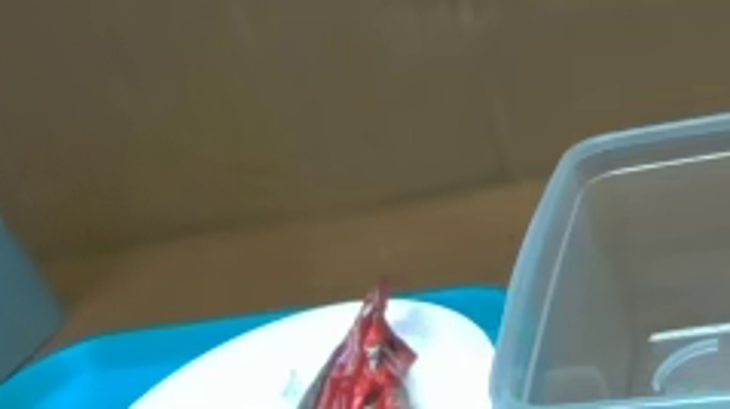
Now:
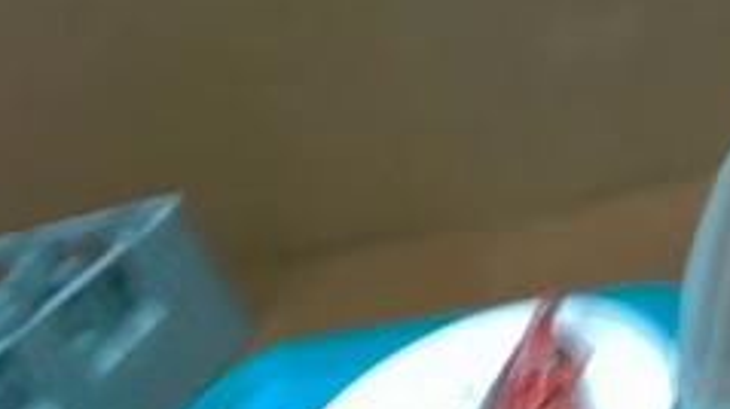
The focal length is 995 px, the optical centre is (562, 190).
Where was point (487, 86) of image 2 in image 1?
[325, 78]
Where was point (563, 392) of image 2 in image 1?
[384, 391]
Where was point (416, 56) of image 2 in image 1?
[252, 41]
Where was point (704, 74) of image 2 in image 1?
[545, 79]
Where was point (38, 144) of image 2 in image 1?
out of view
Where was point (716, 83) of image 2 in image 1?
[557, 88]
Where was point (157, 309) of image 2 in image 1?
out of view
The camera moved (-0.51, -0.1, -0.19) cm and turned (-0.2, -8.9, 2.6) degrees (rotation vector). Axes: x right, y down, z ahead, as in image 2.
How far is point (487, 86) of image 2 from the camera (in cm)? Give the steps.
Match in image 1: (325, 78)
Lens distortion: small
Without the rotation = (325, 78) rotated by (0.2, 8.9, -2.6) degrees = (479, 84)
Shift in x = 479 - 487 = -8 px, too small to triangulate
Depth by eye: about 66.0 cm
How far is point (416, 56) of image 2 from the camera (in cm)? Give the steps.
Match in image 1: (252, 41)
Lens distortion: small
Without the rotation = (252, 41) rotated by (0.2, 8.9, -2.6) degrees = (409, 53)
Shift in x = 409 - 416 = -7 px, too small to triangulate
Depth by eye: about 66.2 cm
